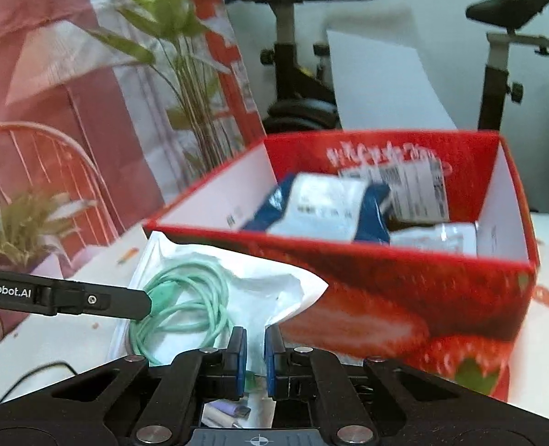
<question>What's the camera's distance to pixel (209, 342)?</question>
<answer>Around 6.7 inches.</answer>
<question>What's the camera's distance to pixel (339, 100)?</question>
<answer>Around 33.8 inches.</answer>
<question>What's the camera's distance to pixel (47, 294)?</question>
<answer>Around 5.4 inches.</answer>
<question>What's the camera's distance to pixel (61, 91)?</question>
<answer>Around 18.8 inches.</answer>
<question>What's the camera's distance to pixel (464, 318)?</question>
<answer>Around 6.7 inches.</answer>
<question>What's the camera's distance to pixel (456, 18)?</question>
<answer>Around 32.2 inches.</answer>
